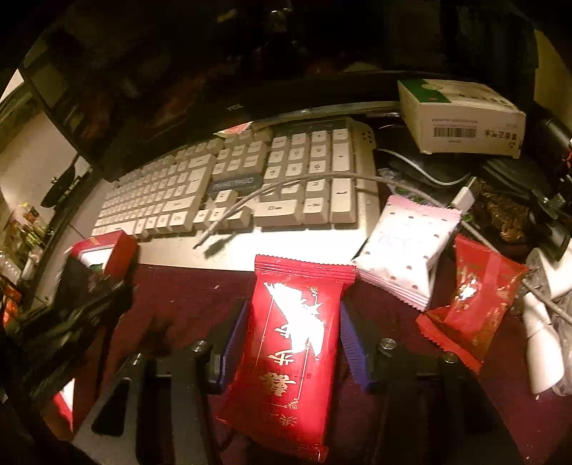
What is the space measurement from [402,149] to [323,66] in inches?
4.22

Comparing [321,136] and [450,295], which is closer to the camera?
[450,295]

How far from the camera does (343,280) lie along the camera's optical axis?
120 millimetres

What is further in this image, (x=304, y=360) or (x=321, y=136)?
(x=321, y=136)

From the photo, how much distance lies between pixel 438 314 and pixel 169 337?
18.9cm

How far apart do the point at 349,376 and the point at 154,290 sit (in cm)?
18.7

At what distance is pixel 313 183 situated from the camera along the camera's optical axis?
15.8 cm

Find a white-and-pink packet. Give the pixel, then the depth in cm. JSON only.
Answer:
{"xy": [408, 247], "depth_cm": 11.4}

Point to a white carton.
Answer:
(461, 118)

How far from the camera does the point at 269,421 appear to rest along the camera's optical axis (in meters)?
0.088

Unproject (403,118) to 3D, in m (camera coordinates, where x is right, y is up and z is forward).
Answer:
(0.105, 0.121, 0.162)

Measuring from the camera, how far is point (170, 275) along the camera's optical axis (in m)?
0.187

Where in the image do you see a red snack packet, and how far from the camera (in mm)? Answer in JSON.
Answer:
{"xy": [290, 343], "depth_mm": 107}

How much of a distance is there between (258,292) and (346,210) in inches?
2.97

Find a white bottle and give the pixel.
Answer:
[543, 343]

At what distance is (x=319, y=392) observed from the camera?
0.094m

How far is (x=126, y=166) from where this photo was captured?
0.292 m

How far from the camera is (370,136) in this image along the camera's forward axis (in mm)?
181

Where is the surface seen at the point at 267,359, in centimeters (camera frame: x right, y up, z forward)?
(-1.3, -6.0, 10.6)

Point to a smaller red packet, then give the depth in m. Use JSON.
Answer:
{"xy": [472, 300], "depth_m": 0.080}

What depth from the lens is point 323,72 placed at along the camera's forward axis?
0.158 m
